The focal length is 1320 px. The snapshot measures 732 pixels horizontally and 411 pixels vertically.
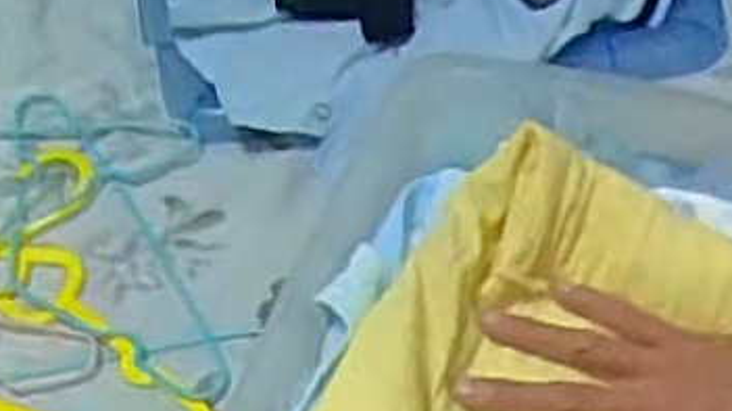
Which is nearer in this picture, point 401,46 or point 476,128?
point 476,128

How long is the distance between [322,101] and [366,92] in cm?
3.4

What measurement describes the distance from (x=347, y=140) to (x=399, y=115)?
0.686 ft

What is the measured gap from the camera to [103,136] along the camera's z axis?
0.957 metres

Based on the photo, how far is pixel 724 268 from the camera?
2.088 feet

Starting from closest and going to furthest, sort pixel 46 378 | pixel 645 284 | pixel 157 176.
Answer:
pixel 645 284, pixel 46 378, pixel 157 176

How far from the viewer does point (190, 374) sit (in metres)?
0.838

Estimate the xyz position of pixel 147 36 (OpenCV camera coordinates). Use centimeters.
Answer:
(-16.6, -12.8, 101.4)

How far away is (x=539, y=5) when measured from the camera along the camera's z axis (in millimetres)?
977

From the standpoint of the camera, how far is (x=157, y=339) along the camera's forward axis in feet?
2.809

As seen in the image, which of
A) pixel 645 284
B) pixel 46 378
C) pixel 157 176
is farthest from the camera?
pixel 157 176

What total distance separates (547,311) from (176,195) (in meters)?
0.360

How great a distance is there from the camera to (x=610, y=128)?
698mm

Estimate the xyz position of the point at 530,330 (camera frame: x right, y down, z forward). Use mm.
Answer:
(80, 61, 637)

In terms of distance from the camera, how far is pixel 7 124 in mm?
965

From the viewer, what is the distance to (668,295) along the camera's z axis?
636 mm

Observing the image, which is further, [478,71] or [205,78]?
[205,78]

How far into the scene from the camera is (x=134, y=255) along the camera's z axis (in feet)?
2.930

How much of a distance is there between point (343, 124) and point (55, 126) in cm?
21.6

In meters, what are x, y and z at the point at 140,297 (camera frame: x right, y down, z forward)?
(-0.149, 0.061, 0.874)

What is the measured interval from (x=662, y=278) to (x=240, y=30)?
0.461 metres

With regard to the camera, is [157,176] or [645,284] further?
[157,176]

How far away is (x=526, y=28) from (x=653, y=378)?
1.429 ft
